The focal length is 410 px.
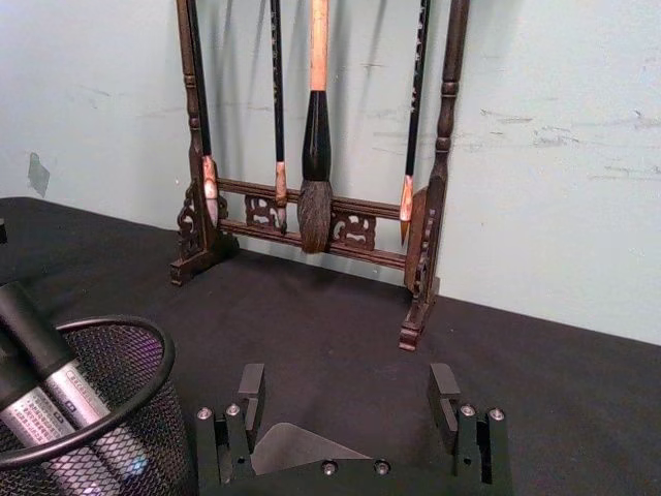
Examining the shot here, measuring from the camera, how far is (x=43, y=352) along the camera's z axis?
0.181 meters

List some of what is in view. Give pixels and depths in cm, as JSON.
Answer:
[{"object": "cup", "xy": [134, 413], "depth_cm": 15.2}]

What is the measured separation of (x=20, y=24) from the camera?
57.6cm

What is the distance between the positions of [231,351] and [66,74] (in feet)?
1.640

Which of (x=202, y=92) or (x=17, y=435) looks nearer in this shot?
(x=17, y=435)

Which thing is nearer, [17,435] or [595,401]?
[17,435]

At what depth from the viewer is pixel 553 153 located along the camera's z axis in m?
0.326

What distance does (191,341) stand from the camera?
1.132 ft

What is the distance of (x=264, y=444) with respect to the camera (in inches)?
9.83

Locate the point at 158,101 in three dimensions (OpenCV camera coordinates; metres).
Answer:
(-0.213, -0.184, 0.508)

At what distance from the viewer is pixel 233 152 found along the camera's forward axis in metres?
0.479

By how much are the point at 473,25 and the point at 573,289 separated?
238 millimetres

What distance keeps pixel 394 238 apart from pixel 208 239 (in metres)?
0.204

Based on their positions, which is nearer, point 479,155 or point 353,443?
point 353,443

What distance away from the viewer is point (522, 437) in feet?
0.832

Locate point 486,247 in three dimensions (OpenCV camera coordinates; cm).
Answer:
(14.8, -0.1, 37.8)

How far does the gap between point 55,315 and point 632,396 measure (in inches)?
19.08

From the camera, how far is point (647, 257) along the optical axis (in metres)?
0.320
